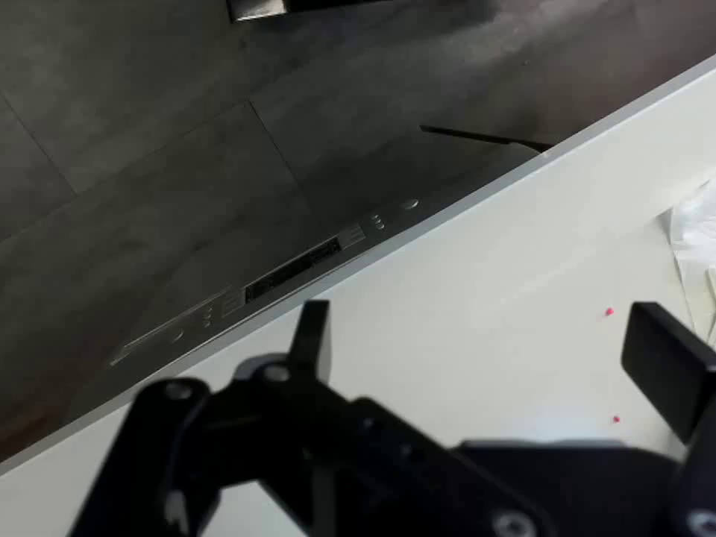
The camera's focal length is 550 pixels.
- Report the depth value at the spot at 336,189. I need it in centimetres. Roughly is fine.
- I'd say 134 cm.
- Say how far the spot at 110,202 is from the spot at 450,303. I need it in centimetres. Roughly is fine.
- The distance is about 103 cm.
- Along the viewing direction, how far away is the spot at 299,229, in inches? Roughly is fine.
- 53 in or so.
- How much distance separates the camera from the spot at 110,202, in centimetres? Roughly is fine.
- 130 cm or so.
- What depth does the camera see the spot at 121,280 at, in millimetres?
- 1350 mm.
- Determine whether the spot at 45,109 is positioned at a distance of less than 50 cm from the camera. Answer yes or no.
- No
